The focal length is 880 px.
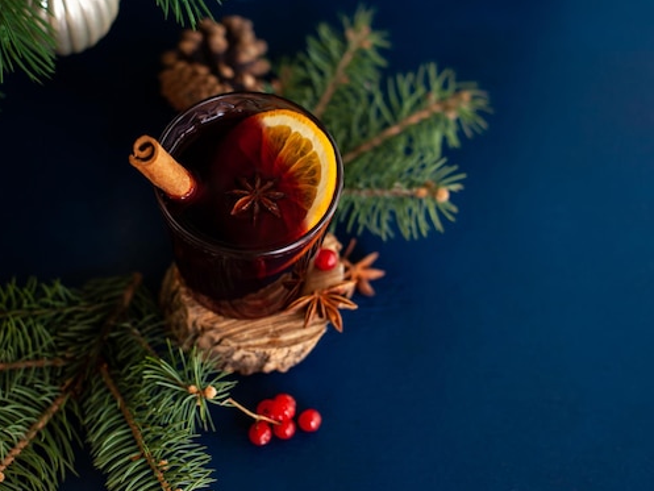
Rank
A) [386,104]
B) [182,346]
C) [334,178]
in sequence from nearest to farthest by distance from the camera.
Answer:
[334,178], [182,346], [386,104]

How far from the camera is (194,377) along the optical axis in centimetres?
55

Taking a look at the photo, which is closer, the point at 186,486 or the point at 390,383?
the point at 186,486

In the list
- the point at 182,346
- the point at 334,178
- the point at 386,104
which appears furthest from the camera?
the point at 386,104

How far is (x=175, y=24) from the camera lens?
78 centimetres

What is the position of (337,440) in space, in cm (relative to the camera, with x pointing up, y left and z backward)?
(-14, -1, -63)

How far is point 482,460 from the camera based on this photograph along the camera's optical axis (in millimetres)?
637

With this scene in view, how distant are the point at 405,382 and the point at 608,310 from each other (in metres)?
0.17

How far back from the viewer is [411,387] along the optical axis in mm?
659

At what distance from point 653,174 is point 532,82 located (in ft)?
0.43

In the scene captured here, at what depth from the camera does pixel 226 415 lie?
63 centimetres

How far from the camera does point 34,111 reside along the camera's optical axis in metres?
0.72

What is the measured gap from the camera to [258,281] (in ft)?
1.78

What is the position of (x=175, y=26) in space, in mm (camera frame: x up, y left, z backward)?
(193, 134, -775)

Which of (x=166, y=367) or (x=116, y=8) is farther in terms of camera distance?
(x=116, y=8)

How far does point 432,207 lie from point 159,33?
29 centimetres

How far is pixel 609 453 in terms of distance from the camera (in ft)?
2.11

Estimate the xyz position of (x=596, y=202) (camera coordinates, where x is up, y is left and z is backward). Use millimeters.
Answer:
(36, -226, -741)

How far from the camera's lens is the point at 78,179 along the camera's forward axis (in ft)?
2.31

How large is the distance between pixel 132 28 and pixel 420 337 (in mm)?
367

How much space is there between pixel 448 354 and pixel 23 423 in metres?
0.31

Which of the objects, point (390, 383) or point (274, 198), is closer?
point (274, 198)

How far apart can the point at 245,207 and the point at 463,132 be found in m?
0.30
